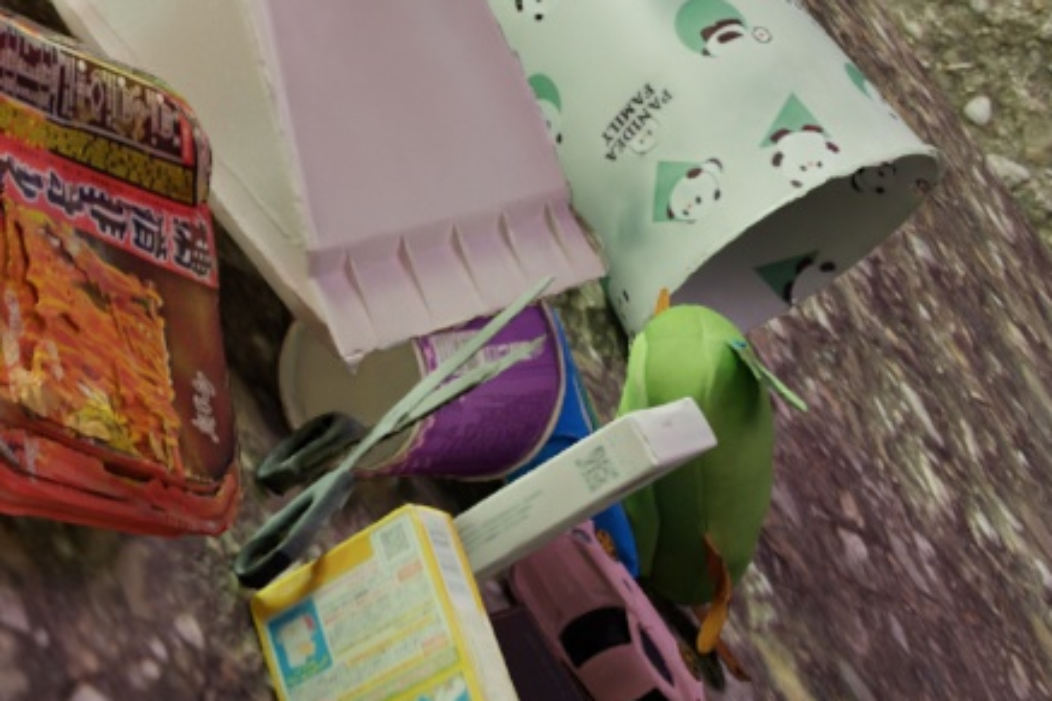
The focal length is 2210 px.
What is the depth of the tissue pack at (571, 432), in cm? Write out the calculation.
Edges: (541, 309), (627, 570)
Physical span ≈ 13.9 cm
Span in the image = √((627 - 541)² + (570 - 309)²) = 275 px
Depth = focal length · physical span / span in the image = 2210 · 13.9 / 275 = 111.7 cm
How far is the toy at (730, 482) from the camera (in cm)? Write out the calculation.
Edges: (686, 304), (713, 674)
Physical span ≈ 19.8 cm
Span in the image = √((713 - 686)² + (674 - 304)²) = 371 px
Depth = focal length · physical span / span in the image = 2210 · 19.8 / 371 = 117.9 cm
